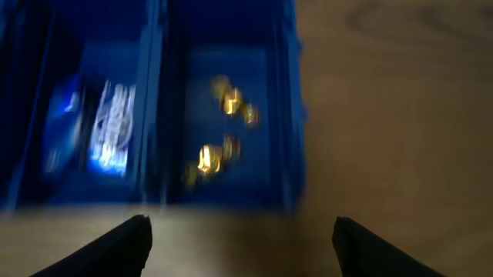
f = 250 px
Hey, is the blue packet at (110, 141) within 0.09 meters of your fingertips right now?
No.

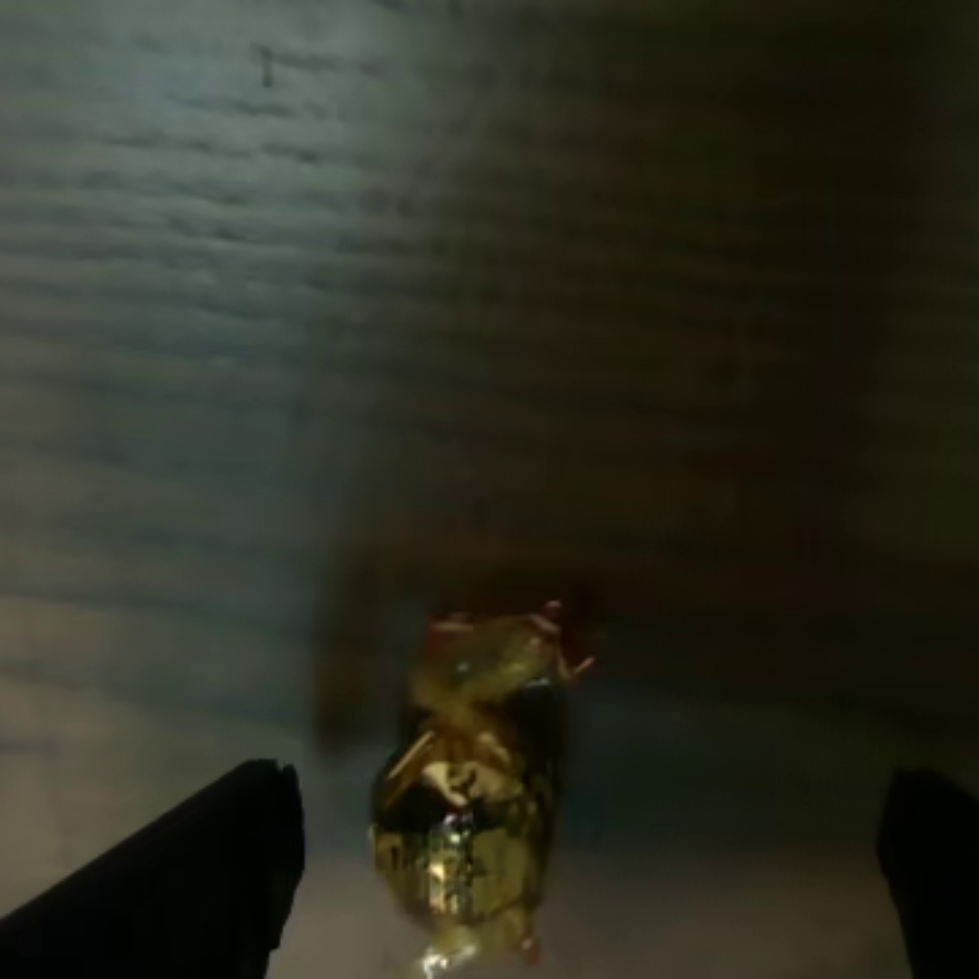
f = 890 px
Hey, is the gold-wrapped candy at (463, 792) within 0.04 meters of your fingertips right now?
Yes.

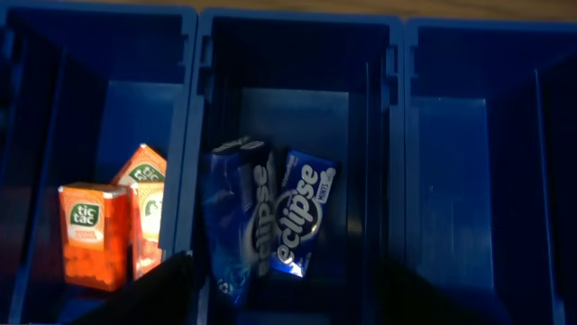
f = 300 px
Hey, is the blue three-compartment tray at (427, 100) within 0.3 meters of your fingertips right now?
Yes.

